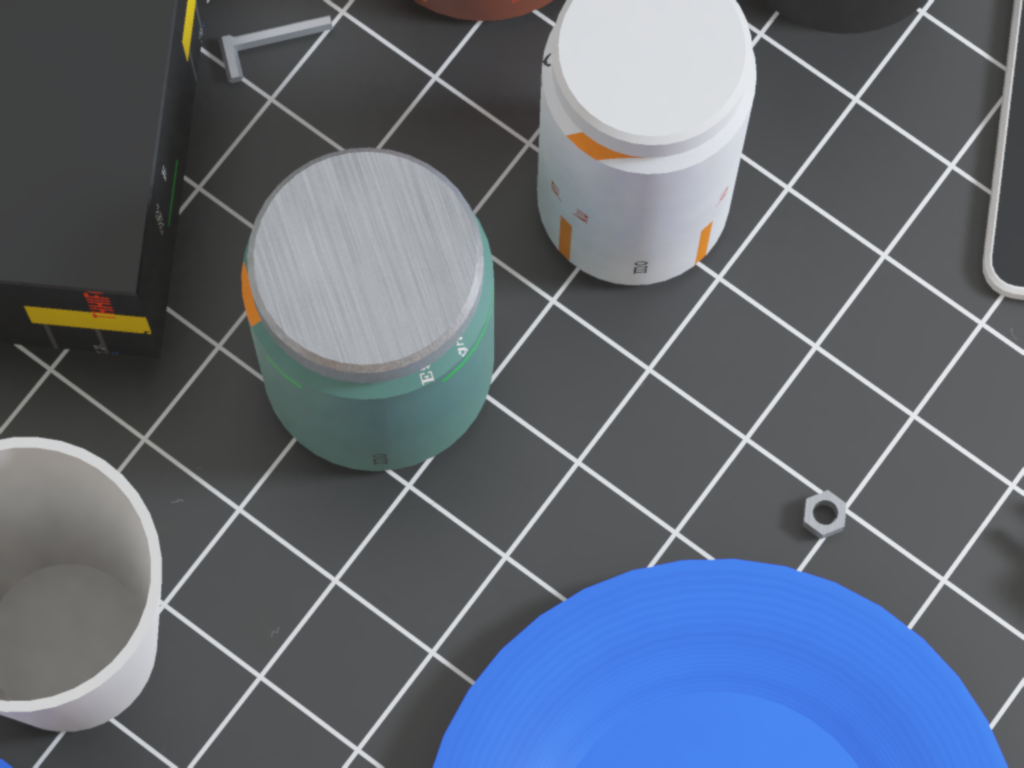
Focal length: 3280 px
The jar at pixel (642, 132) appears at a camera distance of 94.1 centimeters.
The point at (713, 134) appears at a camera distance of 95.2 centimeters.
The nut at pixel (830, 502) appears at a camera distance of 104.7 centimeters.
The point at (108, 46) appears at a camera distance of 101.8 centimeters.
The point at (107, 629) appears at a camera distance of 103.6 centimeters.
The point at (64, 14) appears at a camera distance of 102.0 centimeters.
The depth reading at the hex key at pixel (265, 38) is 108.9 centimeters.
